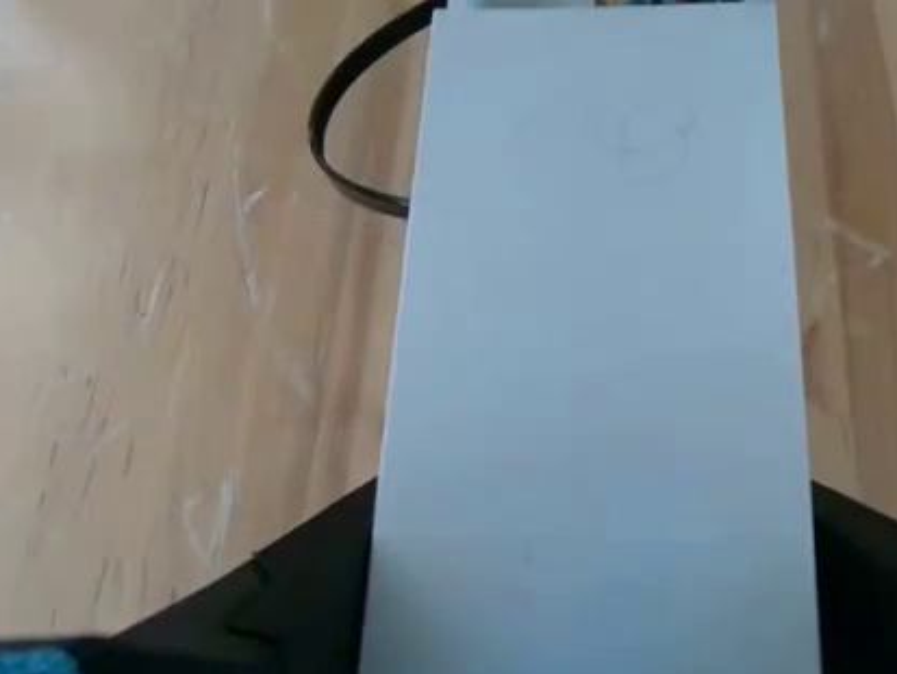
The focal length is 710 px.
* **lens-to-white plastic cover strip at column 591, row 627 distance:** 3.1 inches
